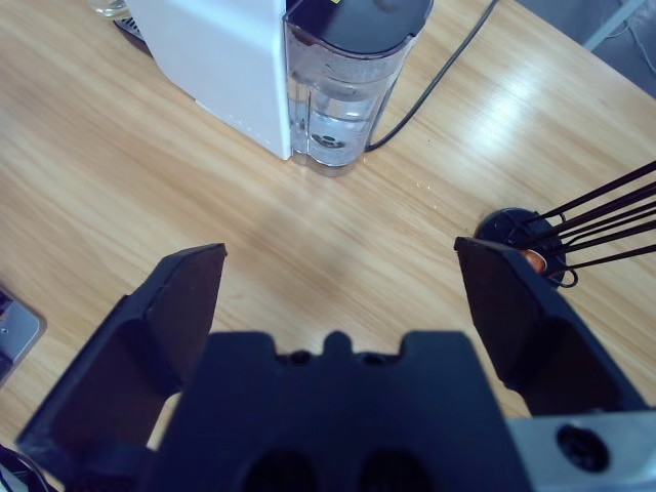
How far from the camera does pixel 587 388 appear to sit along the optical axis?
2.49 inches

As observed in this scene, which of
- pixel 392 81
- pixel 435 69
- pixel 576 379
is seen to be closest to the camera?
pixel 576 379

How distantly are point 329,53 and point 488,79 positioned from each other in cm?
32.0

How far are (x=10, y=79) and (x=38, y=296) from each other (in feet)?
0.858

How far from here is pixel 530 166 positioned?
38.3 cm

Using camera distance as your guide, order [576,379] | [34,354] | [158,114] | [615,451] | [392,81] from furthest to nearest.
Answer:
1. [158,114]
2. [34,354]
3. [392,81]
4. [576,379]
5. [615,451]

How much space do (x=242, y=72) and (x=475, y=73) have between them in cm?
32.0

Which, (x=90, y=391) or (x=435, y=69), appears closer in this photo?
(x=90, y=391)

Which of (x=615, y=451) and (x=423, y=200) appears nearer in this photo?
(x=615, y=451)

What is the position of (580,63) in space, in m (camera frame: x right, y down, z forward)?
(0.355, -0.287, 0.430)

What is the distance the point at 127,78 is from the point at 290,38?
0.876 ft

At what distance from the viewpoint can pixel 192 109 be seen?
345 millimetres

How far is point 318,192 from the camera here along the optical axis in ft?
1.126

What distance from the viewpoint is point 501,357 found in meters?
0.089

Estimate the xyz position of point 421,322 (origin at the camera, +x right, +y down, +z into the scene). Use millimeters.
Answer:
(91, 67, 326)

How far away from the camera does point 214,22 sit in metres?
0.213

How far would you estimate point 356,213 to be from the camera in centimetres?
34.3

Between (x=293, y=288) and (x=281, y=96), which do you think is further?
(x=293, y=288)

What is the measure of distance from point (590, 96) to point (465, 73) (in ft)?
0.620

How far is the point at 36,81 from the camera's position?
0.329 meters

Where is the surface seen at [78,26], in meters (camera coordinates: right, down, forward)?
(-0.312, -0.283, 0.350)

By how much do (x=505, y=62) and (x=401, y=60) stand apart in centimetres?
30.8

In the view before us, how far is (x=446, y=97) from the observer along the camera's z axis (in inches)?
15.33
